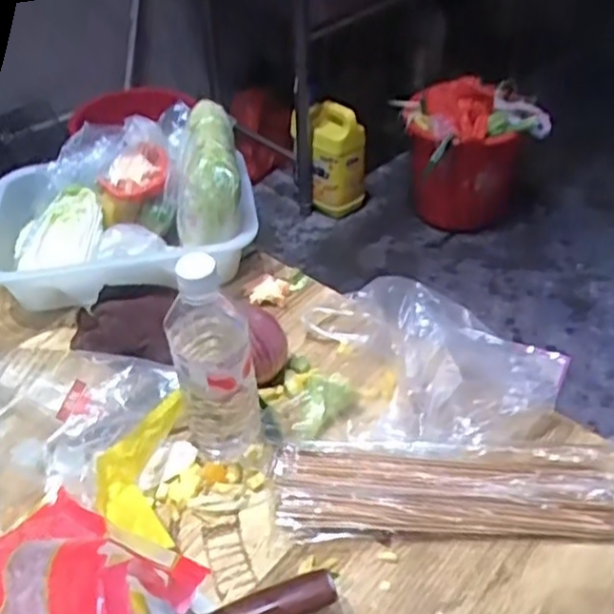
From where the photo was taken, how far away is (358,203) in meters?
1.72

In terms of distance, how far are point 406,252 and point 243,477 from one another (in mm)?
1131

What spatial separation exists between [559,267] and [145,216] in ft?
3.91

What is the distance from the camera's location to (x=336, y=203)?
67.27 inches

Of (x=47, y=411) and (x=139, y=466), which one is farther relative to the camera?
(x=47, y=411)

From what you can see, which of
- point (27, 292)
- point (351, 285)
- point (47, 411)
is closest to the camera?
point (47, 411)

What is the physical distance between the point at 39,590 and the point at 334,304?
41.2 cm

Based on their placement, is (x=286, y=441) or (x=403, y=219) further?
(x=403, y=219)

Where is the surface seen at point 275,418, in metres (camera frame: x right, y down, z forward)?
(-0.029, 0.104, 0.668)

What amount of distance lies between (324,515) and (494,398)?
19.0cm

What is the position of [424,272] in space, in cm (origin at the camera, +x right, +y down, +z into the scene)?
(27.8, -8.1, 170.2)

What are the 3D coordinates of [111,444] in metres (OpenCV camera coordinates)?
(-0.168, 0.118, 0.615)

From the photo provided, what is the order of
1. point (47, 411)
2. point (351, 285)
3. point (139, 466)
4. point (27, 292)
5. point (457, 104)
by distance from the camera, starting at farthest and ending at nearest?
point (351, 285) → point (457, 104) → point (27, 292) → point (47, 411) → point (139, 466)

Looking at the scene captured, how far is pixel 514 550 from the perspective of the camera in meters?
0.60

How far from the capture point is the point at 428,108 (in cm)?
153.4

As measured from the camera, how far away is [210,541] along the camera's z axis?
61.2 centimetres

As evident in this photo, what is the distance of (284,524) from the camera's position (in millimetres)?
602

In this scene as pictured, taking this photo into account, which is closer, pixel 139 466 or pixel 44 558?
pixel 44 558

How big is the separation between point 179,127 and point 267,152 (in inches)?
36.51

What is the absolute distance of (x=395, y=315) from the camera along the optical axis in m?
0.70

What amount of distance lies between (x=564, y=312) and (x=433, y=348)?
3.597 ft

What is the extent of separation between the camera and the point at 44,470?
2.093ft

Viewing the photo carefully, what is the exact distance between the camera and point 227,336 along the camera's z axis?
605 mm
